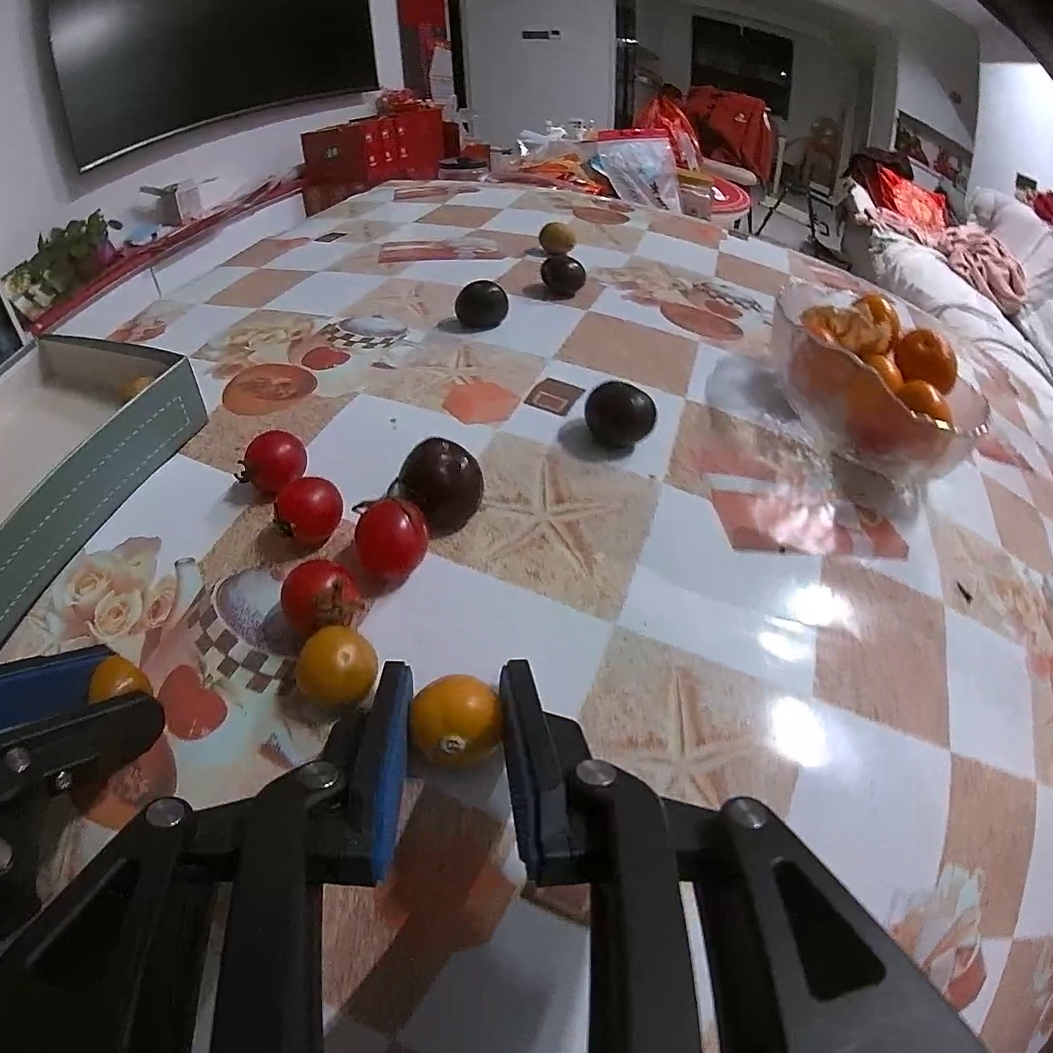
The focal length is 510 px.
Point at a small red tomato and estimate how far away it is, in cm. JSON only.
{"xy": [274, 461], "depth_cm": 16.6}
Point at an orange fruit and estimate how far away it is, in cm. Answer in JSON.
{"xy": [458, 711], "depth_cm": 10.4}
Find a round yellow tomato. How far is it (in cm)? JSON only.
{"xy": [338, 663], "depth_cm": 11.6}
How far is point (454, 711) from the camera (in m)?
0.104
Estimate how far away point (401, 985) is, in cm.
8.3
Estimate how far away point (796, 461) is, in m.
0.176
